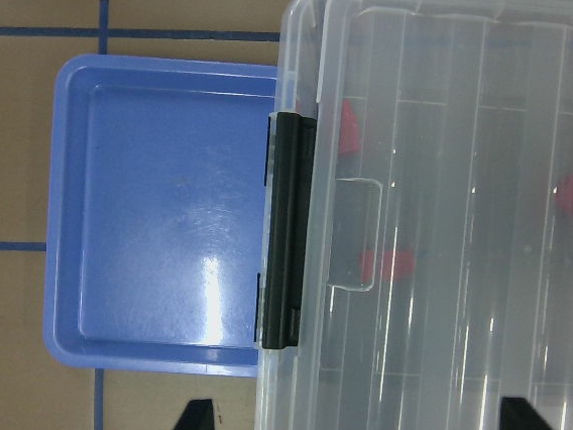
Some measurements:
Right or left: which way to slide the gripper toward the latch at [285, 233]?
Left
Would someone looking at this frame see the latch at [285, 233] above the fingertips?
Yes
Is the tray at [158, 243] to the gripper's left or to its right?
Left
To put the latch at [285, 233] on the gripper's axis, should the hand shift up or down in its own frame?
Up
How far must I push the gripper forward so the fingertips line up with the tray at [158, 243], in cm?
36cm
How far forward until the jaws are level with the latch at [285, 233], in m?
0.20m
